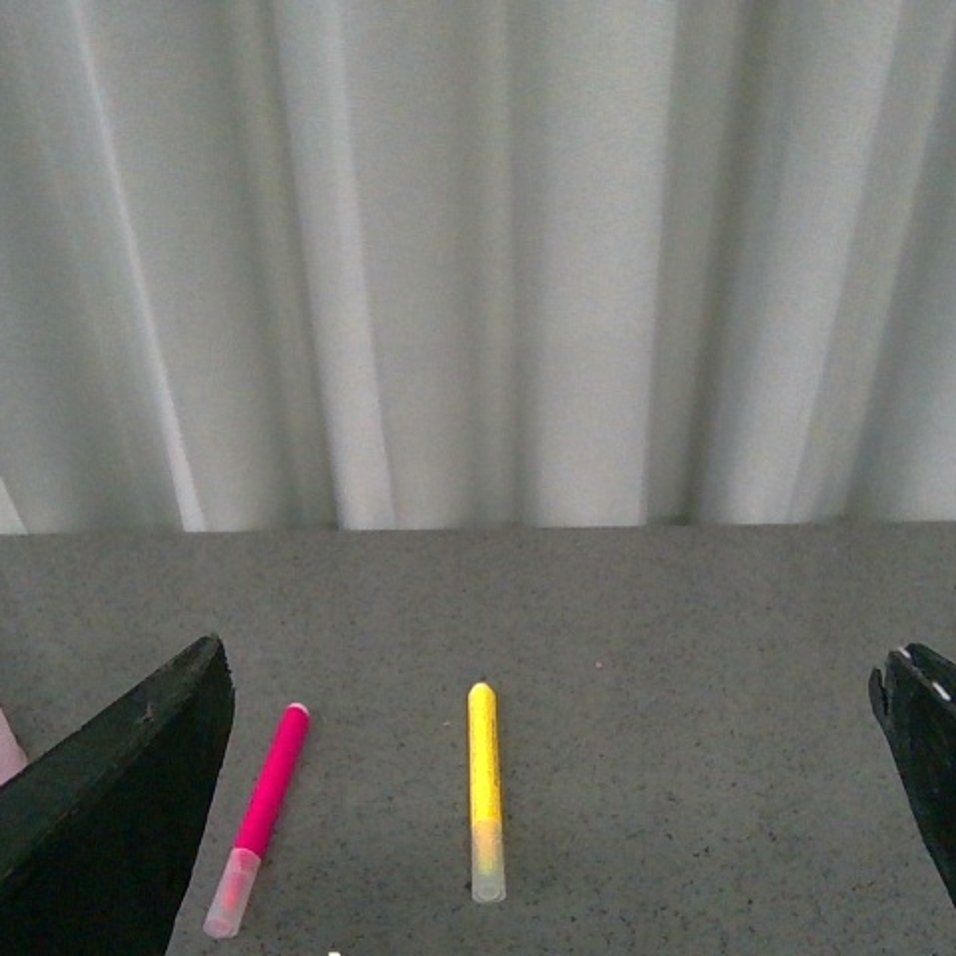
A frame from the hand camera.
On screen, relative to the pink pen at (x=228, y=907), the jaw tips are higher.
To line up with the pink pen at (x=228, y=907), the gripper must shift left.
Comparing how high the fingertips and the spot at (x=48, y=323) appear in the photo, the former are lower.
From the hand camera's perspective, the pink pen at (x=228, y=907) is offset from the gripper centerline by 270 mm down.
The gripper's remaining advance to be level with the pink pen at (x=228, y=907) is 135 mm.
